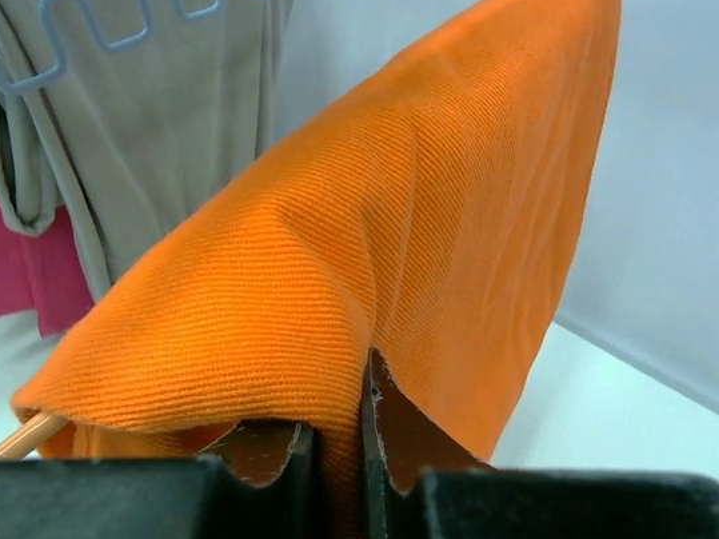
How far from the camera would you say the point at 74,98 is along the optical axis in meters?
0.333

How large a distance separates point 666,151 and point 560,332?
21.5 cm

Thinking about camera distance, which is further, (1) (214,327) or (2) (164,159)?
(2) (164,159)

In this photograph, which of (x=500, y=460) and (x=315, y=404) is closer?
(x=315, y=404)

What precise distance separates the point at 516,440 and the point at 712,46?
0.365 metres

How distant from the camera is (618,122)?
0.489 meters

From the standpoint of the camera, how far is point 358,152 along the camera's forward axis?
0.424 feet

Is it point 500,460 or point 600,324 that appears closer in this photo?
point 500,460

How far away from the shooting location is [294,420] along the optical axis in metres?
0.091

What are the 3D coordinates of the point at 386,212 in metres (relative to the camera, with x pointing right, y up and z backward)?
(0.007, 0.014, -0.131)

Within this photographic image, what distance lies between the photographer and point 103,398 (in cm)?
8.6

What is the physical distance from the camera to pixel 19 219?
368mm

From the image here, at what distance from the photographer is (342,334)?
0.103m

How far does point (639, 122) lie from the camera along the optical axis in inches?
18.82

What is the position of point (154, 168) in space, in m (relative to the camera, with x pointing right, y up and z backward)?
(-0.159, 0.078, -0.406)

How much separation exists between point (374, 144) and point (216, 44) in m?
0.339

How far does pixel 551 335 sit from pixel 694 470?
0.182 meters

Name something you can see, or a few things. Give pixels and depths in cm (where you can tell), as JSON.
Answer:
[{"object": "orange trousers", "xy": [370, 274], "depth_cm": 12.7}, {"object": "beige garment", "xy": [156, 114], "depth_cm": 39.2}, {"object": "light-blue hanger", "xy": [127, 42]}]
